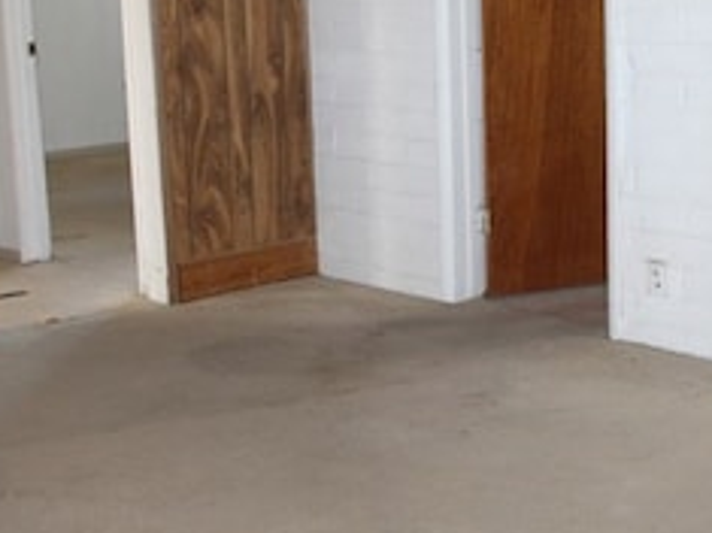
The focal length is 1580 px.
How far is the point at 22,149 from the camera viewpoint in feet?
22.3

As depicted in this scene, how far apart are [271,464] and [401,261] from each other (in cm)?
201

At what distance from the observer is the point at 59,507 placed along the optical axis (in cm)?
397

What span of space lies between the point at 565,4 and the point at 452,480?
2.50 meters

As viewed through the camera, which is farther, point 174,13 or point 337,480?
point 174,13

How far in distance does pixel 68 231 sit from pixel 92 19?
9.12ft

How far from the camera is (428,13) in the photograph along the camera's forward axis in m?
5.78

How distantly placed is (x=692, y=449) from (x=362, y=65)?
8.11 feet

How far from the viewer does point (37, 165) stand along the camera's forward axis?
6.84 metres

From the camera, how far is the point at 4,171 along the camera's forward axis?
6881mm

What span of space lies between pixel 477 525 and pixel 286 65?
2968mm

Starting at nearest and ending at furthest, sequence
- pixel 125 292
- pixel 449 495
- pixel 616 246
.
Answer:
pixel 449 495 → pixel 616 246 → pixel 125 292

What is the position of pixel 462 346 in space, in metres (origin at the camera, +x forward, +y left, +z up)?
(5.30, -0.36, -0.27)

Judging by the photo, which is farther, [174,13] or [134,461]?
[174,13]

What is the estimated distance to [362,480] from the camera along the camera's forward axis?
4.07m

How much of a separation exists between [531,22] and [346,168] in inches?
37.9

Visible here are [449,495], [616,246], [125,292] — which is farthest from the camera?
[125,292]

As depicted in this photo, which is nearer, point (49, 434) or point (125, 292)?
point (49, 434)

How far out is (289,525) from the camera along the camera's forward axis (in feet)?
12.4

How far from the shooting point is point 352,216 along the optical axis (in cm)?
630

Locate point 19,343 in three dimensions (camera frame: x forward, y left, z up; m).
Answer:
(5.56, 1.16, -0.27)

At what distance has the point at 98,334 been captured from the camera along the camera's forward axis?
5643 millimetres

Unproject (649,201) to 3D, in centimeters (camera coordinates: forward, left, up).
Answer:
(514, -96, 21)
